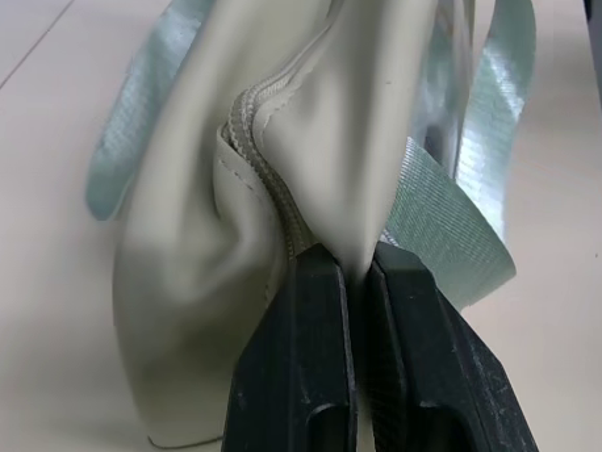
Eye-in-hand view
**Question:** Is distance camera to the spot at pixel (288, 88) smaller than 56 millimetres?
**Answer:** No

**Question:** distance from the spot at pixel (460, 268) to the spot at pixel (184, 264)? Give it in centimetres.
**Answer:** 6.4 centimetres

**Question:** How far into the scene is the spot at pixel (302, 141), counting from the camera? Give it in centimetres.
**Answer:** 9.1 centimetres

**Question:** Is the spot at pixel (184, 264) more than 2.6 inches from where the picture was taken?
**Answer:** Yes

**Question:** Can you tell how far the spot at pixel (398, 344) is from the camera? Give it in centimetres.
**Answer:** 6.5 centimetres

